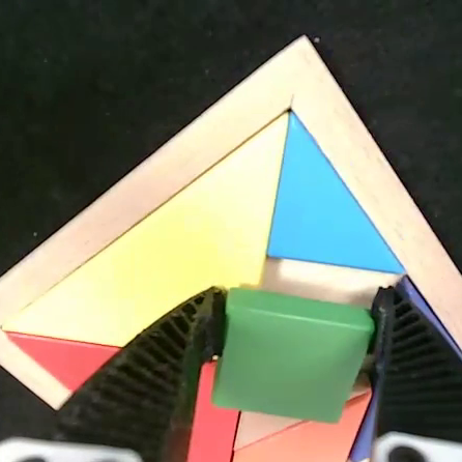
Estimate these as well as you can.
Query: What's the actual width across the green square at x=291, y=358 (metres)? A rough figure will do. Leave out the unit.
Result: 0.04
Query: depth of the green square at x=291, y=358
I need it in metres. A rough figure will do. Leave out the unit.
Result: 0.12
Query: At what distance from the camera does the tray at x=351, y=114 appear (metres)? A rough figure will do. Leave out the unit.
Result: 0.11
